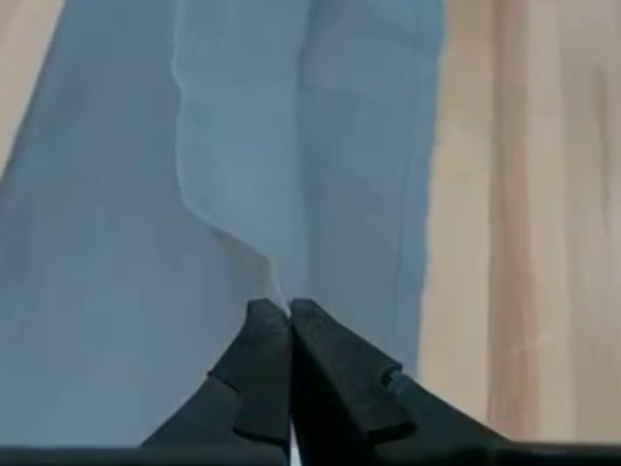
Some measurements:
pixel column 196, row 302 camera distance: 27.8 cm
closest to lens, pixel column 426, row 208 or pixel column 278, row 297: Pixel column 278, row 297
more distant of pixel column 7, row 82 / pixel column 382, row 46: Pixel column 382, row 46
